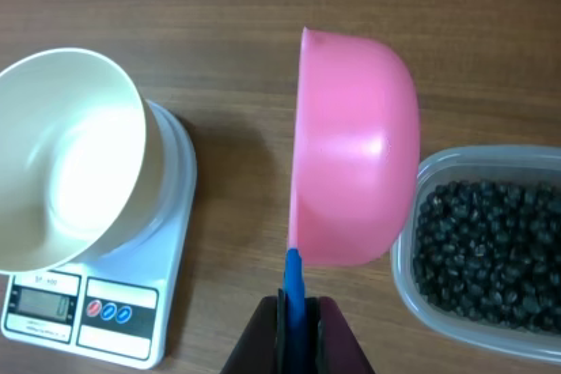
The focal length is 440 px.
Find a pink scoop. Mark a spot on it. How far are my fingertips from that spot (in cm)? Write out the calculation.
Where the fingertips would meet: pixel (298, 318), depth ~ 9.5 cm
Pink scoop: pixel (356, 117), depth ~ 10.6 cm
Ahead = object depth - fingertip depth = 10.6 - 9.5 = 1.1 cm
Right of the fingertips ~ 1.4 cm
Down from the fingertips ~ -4.4 cm
Straight-line distance = sqrt(ahead**2 + right**2 + down**2) = sqrt(1.1**2 + 1.4**2 + (-4.4)**2) = 4.7 cm
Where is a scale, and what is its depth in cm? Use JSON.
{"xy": [88, 309], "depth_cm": 35.8}
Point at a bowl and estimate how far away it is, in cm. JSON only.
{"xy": [526, 165], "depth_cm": 27.4}
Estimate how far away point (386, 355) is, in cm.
32.2
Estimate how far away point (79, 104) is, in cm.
37.4
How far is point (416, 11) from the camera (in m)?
0.396
